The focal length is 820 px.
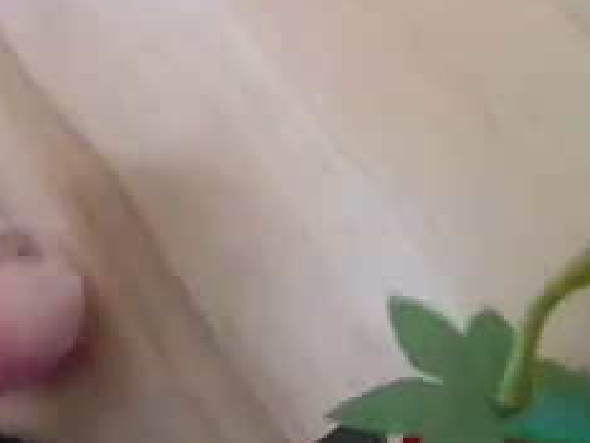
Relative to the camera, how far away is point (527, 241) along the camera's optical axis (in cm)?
11.7

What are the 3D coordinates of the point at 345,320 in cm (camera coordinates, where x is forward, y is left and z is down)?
(12.2, -0.8, 1.5)

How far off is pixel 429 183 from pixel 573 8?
1.42 inches

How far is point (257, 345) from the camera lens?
0.12m

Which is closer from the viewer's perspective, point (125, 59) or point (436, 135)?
point (436, 135)

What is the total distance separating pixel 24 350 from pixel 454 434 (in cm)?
6.3

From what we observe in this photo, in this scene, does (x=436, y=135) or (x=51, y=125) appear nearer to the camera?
(x=436, y=135)

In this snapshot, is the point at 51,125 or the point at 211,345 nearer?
the point at 211,345

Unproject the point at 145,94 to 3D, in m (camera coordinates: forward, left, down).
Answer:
(0.145, 0.023, -0.020)

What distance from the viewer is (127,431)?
0.416ft

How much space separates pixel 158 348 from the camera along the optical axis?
0.13m

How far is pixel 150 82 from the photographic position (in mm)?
145

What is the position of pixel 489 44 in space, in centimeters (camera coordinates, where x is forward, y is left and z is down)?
(12.9, -3.1, -2.8)

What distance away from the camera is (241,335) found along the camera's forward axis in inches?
4.97

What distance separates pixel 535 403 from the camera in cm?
10.0

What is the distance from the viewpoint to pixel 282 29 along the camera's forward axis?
141 millimetres

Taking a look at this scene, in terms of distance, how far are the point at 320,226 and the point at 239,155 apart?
18 millimetres

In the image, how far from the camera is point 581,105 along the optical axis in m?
0.12
